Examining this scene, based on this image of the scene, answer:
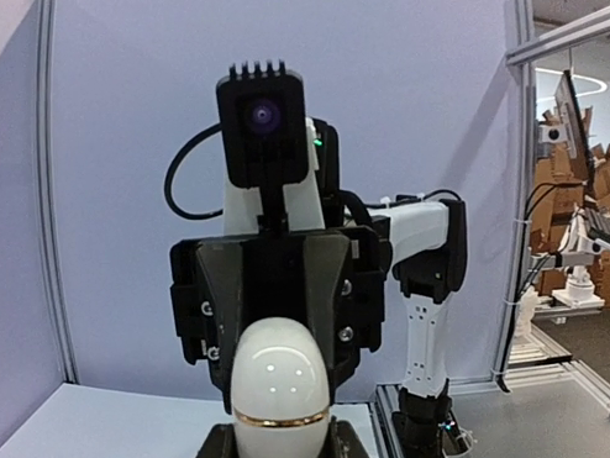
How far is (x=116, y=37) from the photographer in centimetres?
75.7

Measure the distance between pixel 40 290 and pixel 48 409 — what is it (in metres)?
0.264

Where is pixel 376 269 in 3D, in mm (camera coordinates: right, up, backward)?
(36, -20, -210)

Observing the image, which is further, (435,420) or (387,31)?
(387,31)

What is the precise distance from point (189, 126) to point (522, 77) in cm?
70.2

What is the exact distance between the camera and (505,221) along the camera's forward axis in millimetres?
838

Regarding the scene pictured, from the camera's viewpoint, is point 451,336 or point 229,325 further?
point 451,336

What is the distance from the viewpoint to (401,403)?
0.649 metres

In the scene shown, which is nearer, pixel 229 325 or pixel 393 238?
pixel 229 325

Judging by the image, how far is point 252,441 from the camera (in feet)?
0.267

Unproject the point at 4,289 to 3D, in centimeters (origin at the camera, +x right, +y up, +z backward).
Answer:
(-58.0, -12.0, -66.5)

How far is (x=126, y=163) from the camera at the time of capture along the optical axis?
80.5cm

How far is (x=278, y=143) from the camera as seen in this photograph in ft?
0.580

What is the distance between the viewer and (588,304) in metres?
1.234

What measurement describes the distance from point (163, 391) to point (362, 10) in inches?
37.04

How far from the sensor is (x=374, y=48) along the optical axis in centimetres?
77.2

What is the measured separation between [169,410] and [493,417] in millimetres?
671

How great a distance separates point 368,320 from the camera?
0.679 feet

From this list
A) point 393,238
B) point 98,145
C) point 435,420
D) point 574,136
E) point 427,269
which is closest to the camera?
point 393,238

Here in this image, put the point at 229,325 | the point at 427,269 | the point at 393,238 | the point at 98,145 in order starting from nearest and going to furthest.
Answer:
the point at 229,325
the point at 393,238
the point at 427,269
the point at 98,145

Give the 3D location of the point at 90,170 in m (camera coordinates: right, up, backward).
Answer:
(-0.453, 0.123, -0.807)

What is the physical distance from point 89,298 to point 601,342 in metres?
3.312

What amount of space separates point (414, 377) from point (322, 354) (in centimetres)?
54.6
